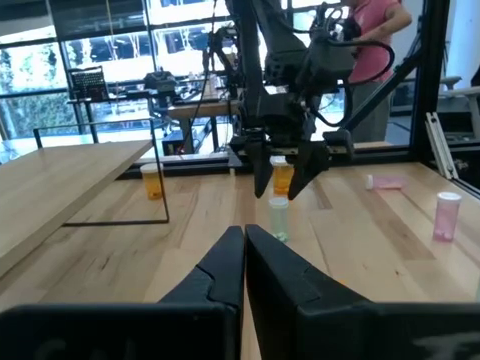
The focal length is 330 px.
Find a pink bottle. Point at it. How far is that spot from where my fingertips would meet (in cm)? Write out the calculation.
Where the fingertips would meet: at (242, 239), depth ≈ 11.0 cm
Pink bottle: at (447, 206), depth ≈ 41.1 cm
Forward = object depth − fingertip depth = 41.1 − 11.0 = 30.1 cm
Right of the fingertips ≈ 29.1 cm
Down from the fingertips ≈ 1.1 cm
Straight-line distance = √(forward² + right² + down²) = √(30.1² + 29.1² + 1.1²) = 41.9 cm
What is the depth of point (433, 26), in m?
0.62
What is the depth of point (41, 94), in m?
4.05
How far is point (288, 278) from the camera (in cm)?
6.7
